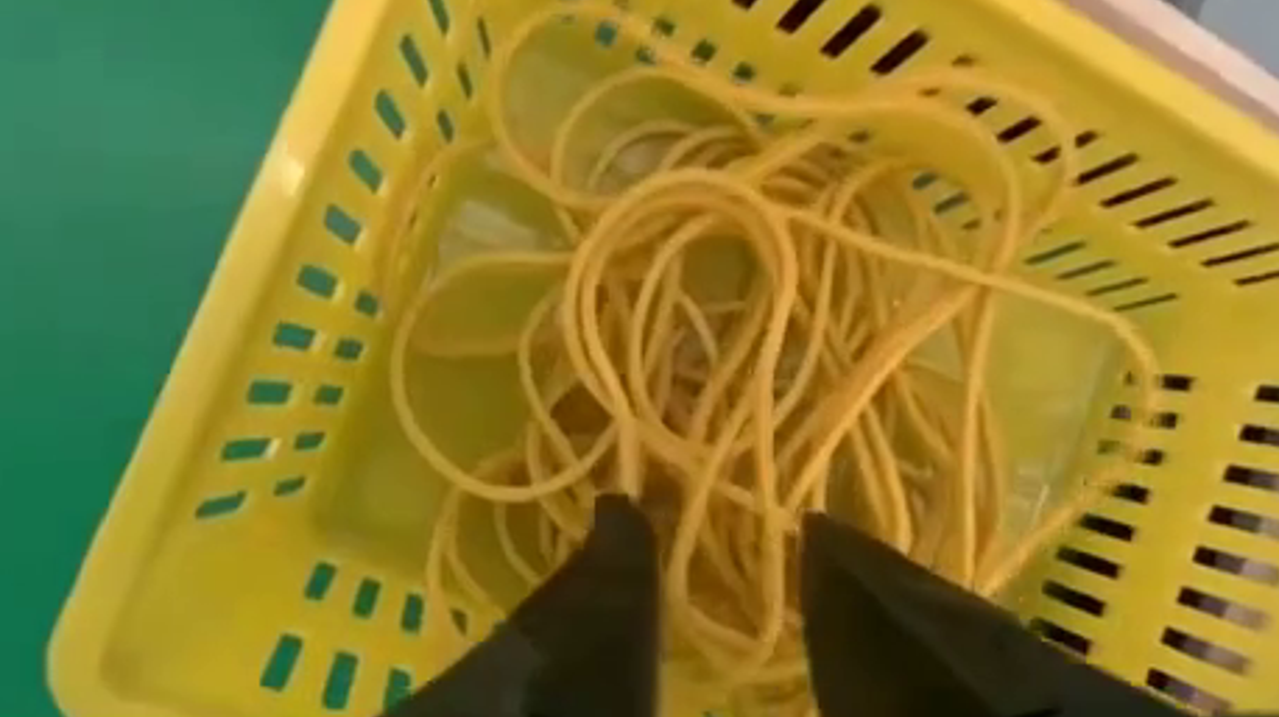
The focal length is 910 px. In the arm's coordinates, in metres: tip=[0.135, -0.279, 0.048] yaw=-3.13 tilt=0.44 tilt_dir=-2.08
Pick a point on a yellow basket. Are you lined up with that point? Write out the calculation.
Yellow basket: pixel (244, 620)
Going straight down, the gripper lands at: (699, 523)
Gap right in the picture ≈ -0.059 m
Gap up in the picture ≈ -0.010 m
Picture right, in the arm's axes = (cos(yaw), sin(yaw)) = (cos(-3.13), sin(-3.13)) = (-1.000, -0.012)
Picture up, in the arm's axes = (-sin(yaw), cos(yaw)) = (0.012, -1.000)
Move = gap right × picture right + gap up × picture up = -0.059 × (-1.000, -0.012) + (-0.010) × (0.012, -1.000) = (0.059, 0.011) m
Target = tip + move = (0.135, -0.279) + (0.059, 0.011) = (0.194, -0.268) m
Length of the move = √(0.059² + 0.011²) = 0.060 m
Lined up (within 0.02 m)? 0.060 ≥ 0.02, so no
